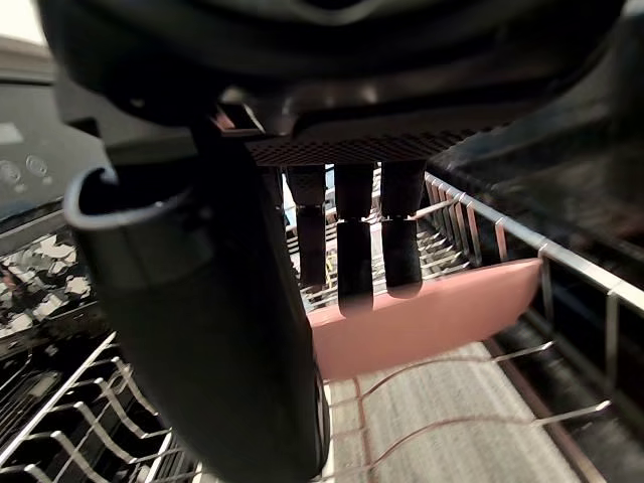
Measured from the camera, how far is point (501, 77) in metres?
0.05

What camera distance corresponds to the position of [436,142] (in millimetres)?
75

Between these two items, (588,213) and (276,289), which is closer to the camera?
(276,289)

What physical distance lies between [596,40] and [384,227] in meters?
0.10

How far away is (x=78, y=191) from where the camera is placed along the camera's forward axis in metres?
0.05

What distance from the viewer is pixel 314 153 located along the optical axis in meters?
0.08

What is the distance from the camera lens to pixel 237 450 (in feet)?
0.21

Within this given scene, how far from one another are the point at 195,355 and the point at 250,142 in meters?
0.04

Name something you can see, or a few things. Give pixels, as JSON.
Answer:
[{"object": "pink cup", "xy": [434, 321]}]

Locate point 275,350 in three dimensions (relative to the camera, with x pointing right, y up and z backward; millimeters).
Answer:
(-10, -22, -62)

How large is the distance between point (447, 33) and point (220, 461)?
3.53 inches

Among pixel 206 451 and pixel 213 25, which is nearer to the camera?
pixel 213 25

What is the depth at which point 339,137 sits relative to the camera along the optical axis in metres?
0.07

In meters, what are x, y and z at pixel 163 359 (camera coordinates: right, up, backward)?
(-0.030, -0.021, -0.056)

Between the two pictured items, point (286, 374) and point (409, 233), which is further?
point (409, 233)

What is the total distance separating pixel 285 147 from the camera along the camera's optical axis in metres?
0.07

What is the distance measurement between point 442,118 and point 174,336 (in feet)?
0.21

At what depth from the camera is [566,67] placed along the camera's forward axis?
4.8 centimetres
